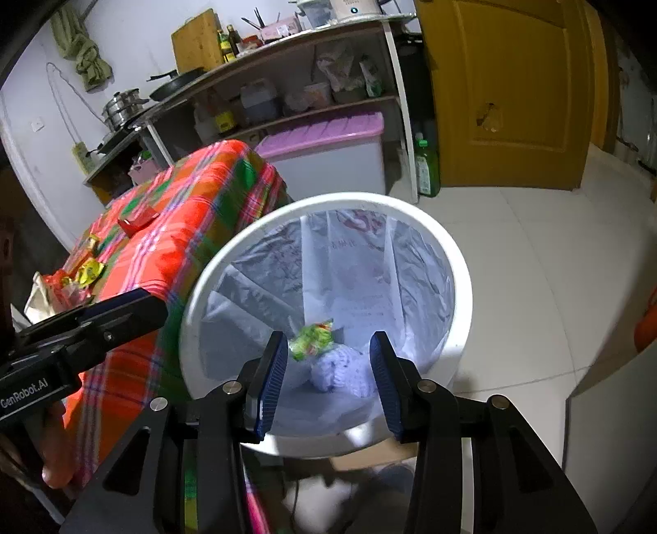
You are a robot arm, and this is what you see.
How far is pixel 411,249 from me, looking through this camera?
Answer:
approximately 23.1 cm
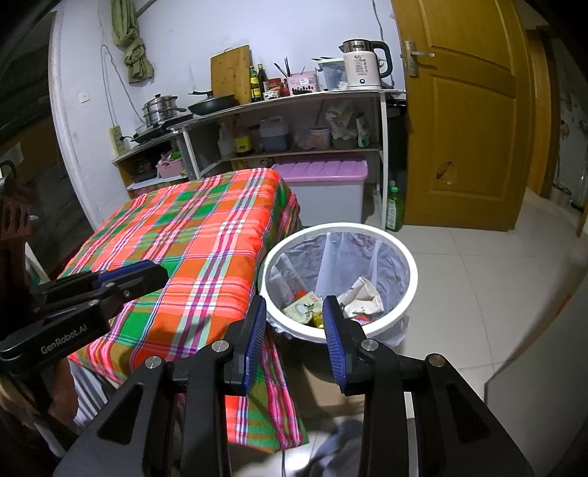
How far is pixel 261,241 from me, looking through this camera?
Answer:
approximately 36.4 cm
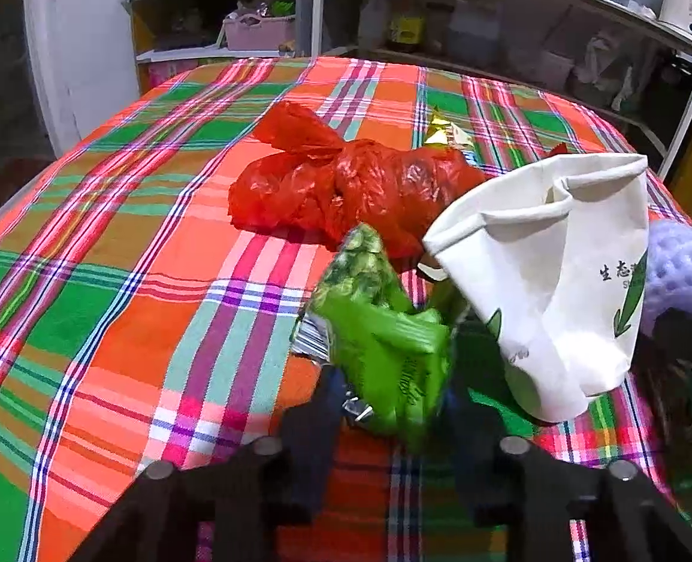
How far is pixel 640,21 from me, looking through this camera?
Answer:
approximately 46.8 cm
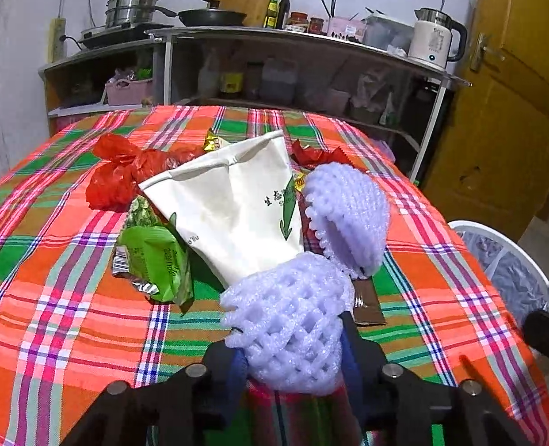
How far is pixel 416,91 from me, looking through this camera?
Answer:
approximately 108.1 cm
